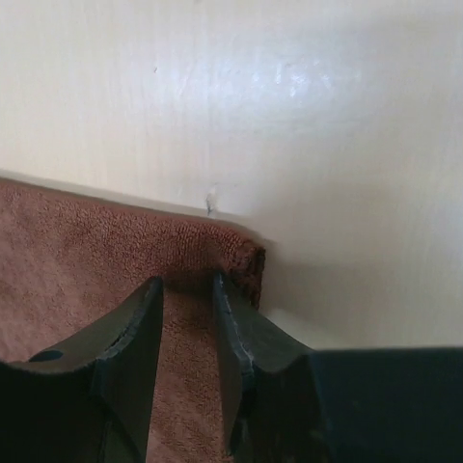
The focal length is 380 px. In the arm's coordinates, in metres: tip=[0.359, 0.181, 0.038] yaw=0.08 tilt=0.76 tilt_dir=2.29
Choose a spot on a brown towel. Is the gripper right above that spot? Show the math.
Brown towel: pixel (13, 264)
Spot straight below the gripper: (189, 282)
Gap right in the image ≈ -0.115 m
Gap up in the image ≈ -0.014 m (measured parallel to the ground, though from here the point appears above the landing spot)
Image right, in the arm's axes = (cos(yaw), sin(yaw)) = (cos(0.08), sin(0.08)) = (0.997, 0.080)
Image up, in the arm's axes = (-sin(yaw), cos(yaw)) = (-0.080, 0.997)
Move = gap right × image right + gap up × image up = -0.115 × (0.997, 0.080) + (-0.014) × (-0.080, 0.997) = (-0.114, -0.023) m
New position = tip + move = (0.359, 0.181) + (-0.114, -0.023) = (0.245, 0.158) m
Length of the move = √((-0.114)² + (-0.023)²) = 0.116 m
Lined up (within 0.02 m)? 0.116 ≥ 0.02, so no
